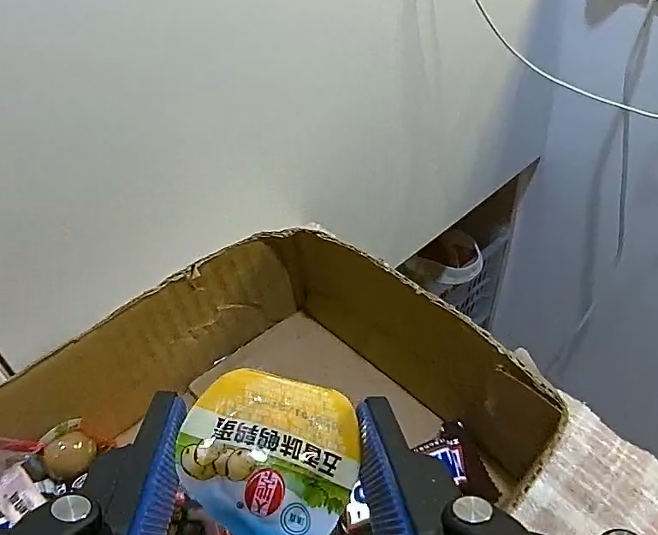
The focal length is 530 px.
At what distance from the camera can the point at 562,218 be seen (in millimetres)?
677

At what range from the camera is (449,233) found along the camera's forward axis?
70.0 centimetres

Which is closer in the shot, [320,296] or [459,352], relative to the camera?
[459,352]

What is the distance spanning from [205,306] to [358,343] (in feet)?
0.262

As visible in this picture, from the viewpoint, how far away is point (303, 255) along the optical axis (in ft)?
0.891

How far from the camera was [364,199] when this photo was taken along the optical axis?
1.412ft

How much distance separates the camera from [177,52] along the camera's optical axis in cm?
25.4

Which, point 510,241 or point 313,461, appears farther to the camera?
point 510,241

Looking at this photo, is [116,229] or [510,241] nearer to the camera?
[116,229]

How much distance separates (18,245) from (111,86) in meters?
0.095

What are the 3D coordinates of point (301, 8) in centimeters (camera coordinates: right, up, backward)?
(-1.3, 15.8, -29.4)

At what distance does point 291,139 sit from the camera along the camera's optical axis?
34.2 cm

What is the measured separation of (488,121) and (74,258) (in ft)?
1.365

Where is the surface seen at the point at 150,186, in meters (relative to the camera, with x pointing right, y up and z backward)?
(-0.100, 0.046, -0.283)

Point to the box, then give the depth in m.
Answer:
(228,292), 0.262 m

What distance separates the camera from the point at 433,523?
0.248 ft

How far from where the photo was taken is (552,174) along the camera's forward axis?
65.5 cm
